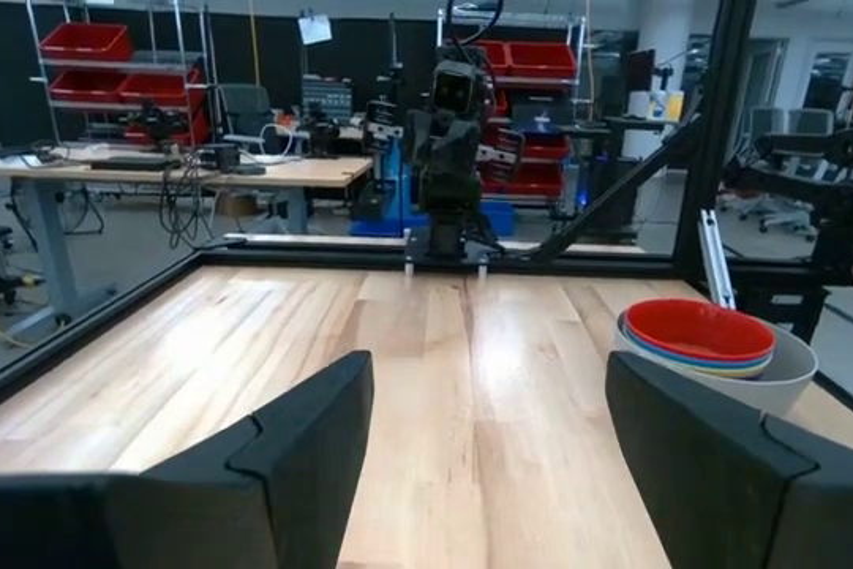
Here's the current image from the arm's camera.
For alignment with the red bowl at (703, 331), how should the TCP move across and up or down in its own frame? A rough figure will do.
Go 9in to the right and 6in down.
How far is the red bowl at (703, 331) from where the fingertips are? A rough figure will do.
It's 17in.
